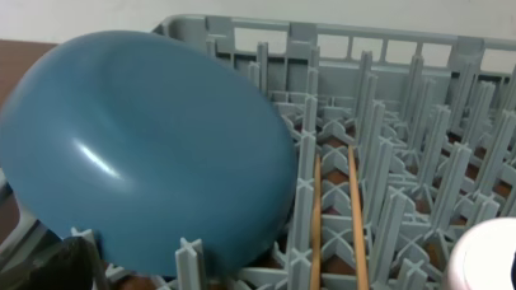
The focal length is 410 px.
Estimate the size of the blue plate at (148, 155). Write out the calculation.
Actual size ~ 17.7 cm
Edges: (18, 86), (282, 222)
Size in the image = sqrt((282 - 18)**2 + (222 - 86)**2) = 297 px
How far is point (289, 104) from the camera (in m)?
0.467
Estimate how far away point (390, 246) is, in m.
0.255
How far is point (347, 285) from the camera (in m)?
0.272
